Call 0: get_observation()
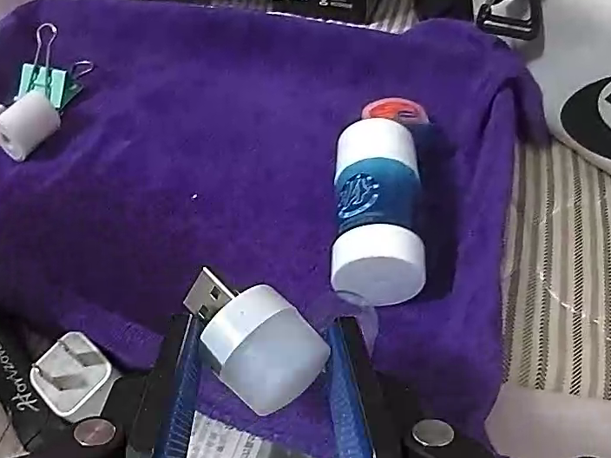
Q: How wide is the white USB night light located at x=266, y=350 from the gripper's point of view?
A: 2.2 cm
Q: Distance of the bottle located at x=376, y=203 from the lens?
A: 19.8 cm
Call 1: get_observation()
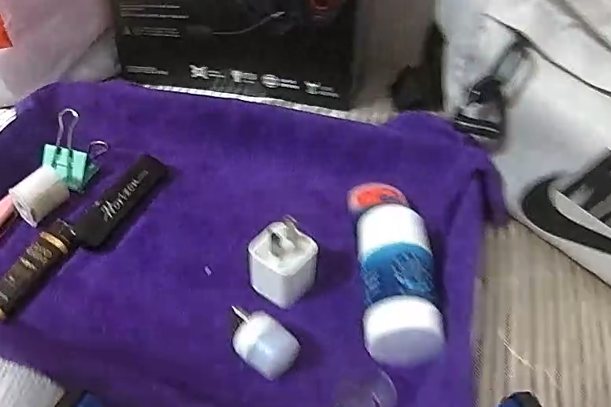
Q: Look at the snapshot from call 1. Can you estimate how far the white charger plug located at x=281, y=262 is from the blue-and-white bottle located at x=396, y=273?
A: 5.5 cm
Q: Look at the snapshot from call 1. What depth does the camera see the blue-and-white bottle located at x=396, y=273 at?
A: 22.3 cm
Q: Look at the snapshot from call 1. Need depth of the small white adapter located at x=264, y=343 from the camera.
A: 21.4 cm
